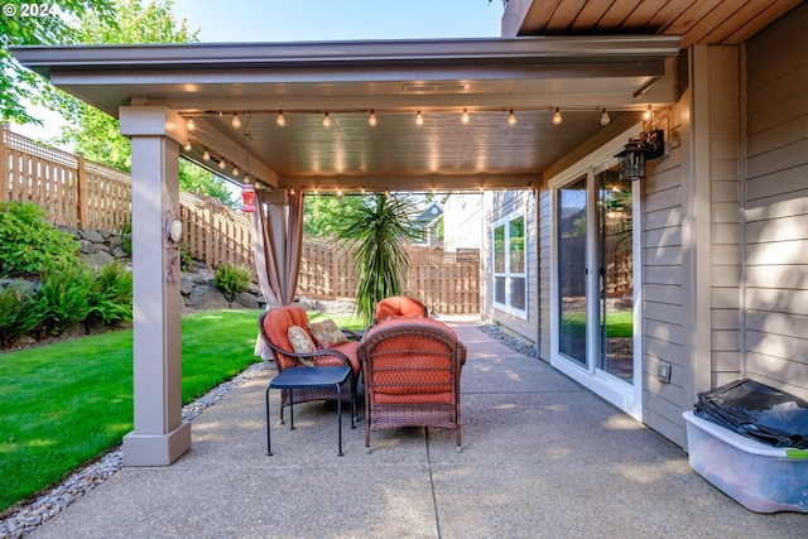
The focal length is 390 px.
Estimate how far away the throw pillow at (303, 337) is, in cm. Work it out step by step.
Edges: (293, 325), (307, 353)
True size ≈ 28.3 cm
Size in pixels = √((307 − 293)² + (353 − 325)²) = 31 px
Distance = focal length × true size / size in pixels = 390 × 28.3 / 31 = 356.0 cm
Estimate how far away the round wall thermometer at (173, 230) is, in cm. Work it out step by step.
Edges: (175, 217), (175, 242)
True size ≈ 16.7 cm
Size in pixels = 242 − 217 = 25 px
Distance = focal length × true size / size in pixels = 390 × 16.7 / 25 = 260.5 cm
